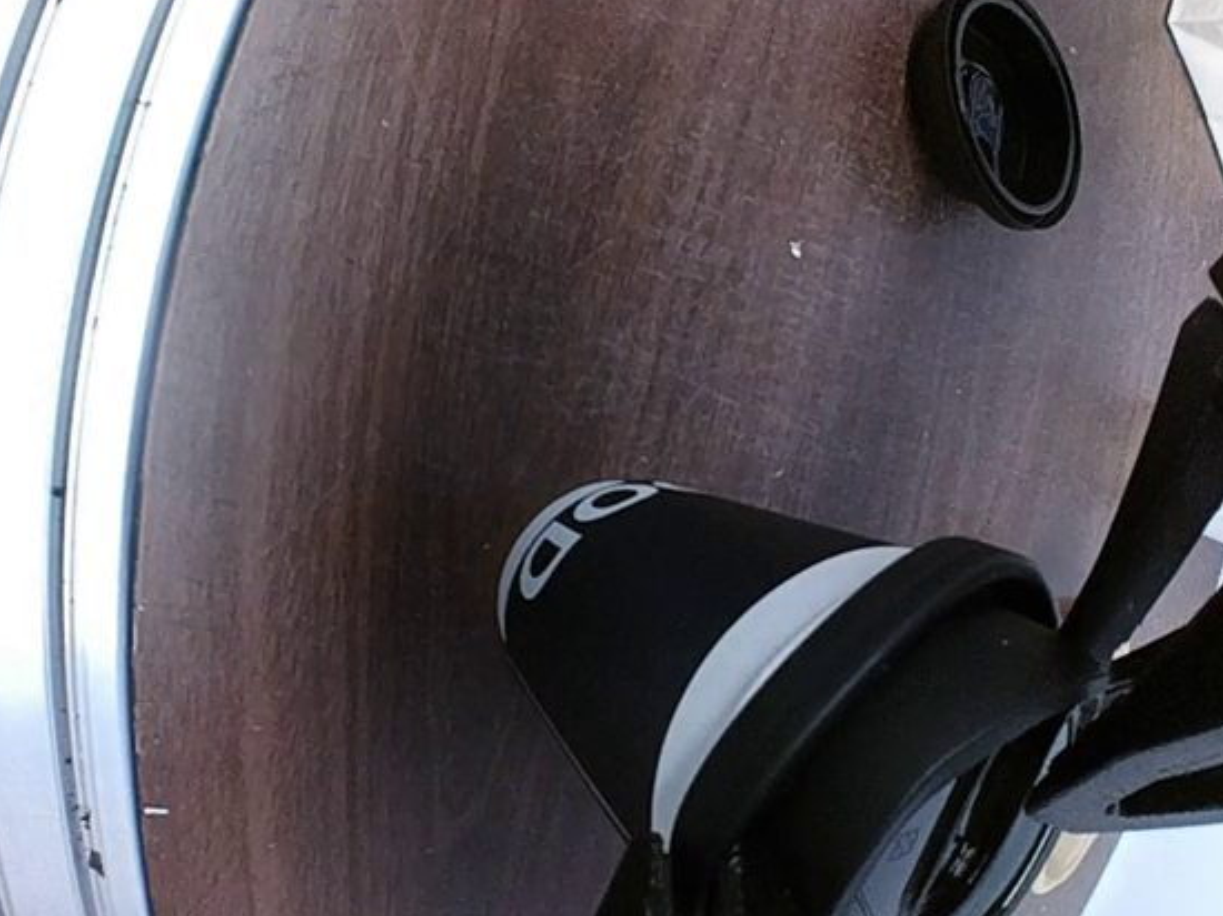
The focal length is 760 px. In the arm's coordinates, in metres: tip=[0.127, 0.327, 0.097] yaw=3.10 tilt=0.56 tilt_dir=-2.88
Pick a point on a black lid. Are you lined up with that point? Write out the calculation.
Black lid: at (988, 81)
Spot straight below the gripper: (630, 799)
Gap right in the image ≈ 0.183 m
Gap up in the image ≈ 0.148 m
Image right, in the arm's axes = (cos(yaw), sin(yaw)) = (cos(3.10), sin(3.10)) = (-0.999, 0.042)
Image up, in the arm's axes = (-sin(yaw), cos(yaw)) = (-0.042, -0.999)
Move = gap right × image right + gap up × image up = 0.183 × (-0.999, 0.042) + 0.148 × (-0.042, -0.999) = (-0.189, -0.140) m
Goal = tip + move = (0.127, 0.327) + (-0.189, -0.140) = (-0.062, 0.187) m
Length of the move = √((-0.189)² + (-0.140)²) = 0.235 m
Lined up (within 0.02 m)? 0.235 ≥ 0.02, so no
